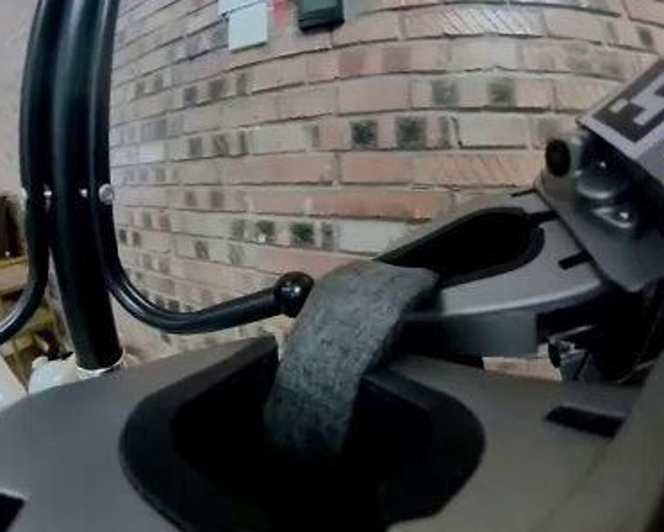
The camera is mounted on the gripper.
[request] What's the z-distance of the ball-tipped hook at pixel (293,288) from the camera?
[reply] about 0.12 meters
[request] From the camera, how far is the point at (175,306)?
[reply] about 0.66 meters
[request] How much further from the camera does the point at (179,70) appear to be than the point at (336,384)?
[reply] about 0.35 meters
[request] Based on this photo, what's the distance between the point at (179,70) and the ball-tipped hook at pixel (293,288)?
[reply] about 0.63 meters
[request] Which is closer to where the photo was taken from, the point at (213,182) or the point at (489,172)?
[reply] the point at (489,172)
[request] what is distance of the point at (284,268) to the camera
[reply] about 0.52 meters
